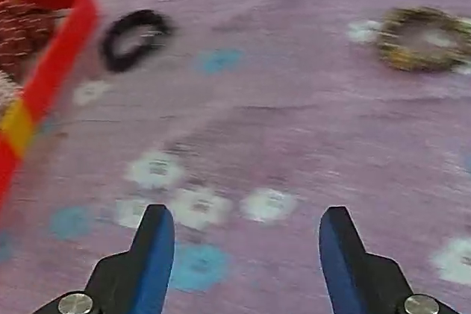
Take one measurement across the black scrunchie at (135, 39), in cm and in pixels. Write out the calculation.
Real size ≈ 5.6 cm
Edge pixels: (101, 59), (165, 15)
Size in pixels = √((165 - 101)² + (59 - 15)²) = 78 px
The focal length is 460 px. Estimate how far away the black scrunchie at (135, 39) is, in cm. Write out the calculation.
Distance = focal length × real size / size in pixels = 460 × 5.6 / 78 = 33.0 cm
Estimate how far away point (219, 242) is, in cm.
20.1
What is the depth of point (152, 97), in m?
0.278
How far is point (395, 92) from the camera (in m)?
0.239
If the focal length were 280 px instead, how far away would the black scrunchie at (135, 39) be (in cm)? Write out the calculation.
Distance = focal length × real size / size in pixels = 280 × 5.6 / 78 = 20.1 cm
